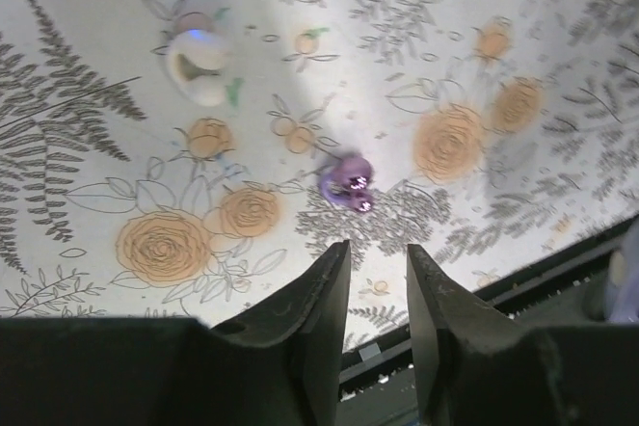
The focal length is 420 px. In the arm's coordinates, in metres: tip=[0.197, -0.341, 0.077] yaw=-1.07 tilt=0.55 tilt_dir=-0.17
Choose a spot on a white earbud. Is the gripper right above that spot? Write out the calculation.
White earbud: pixel (200, 45)
Spot straight below the gripper: (331, 183)
Error right in the picture ≈ -0.048 m
Error up in the picture ≈ 0.067 m
Picture right, in the arm's axes = (cos(yaw), sin(yaw)) = (cos(-1.07), sin(-1.07)) = (0.480, -0.877)
Picture up, in the arm's axes = (-sin(yaw), cos(yaw)) = (0.877, 0.480)
Move = error right * picture right + error up * picture up = -0.048 * (0.480, -0.877) + 0.067 * (0.877, 0.480) = (0.036, 0.074) m
New position = tip + move = (0.197, -0.341) + (0.036, 0.074) = (0.233, -0.267) m
Length of the move = sqrt(0.036^2 + 0.074^2) = 0.082 m
Lined up (within 0.02 m)? 0.082 >= 0.02, so no
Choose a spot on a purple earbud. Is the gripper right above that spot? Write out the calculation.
Purple earbud: pixel (351, 175)
Spot straight below the gripper: (331, 183)
Error right in the picture ≈ 0.010 m
Error up in the picture ≈ 0.004 m
Picture right, in the arm's axes = (cos(yaw), sin(yaw)) = (cos(-1.07), sin(-1.07)) = (0.480, -0.877)
Picture up, in the arm's axes = (-sin(yaw), cos(yaw)) = (0.877, 0.480)
Move = error right * picture right + error up * picture up = 0.010 * (0.480, -0.877) + 0.004 * (0.877, 0.480) = (0.008, -0.007) m
New position = tip + move = (0.197, -0.341) + (0.008, -0.007) = (0.205, -0.348) m
Length of the move = sqrt(0.008^2 + (-0.007)^2) = 0.011 m
Lined up (within 0.02 m)? 0.011 < 0.02, so yes
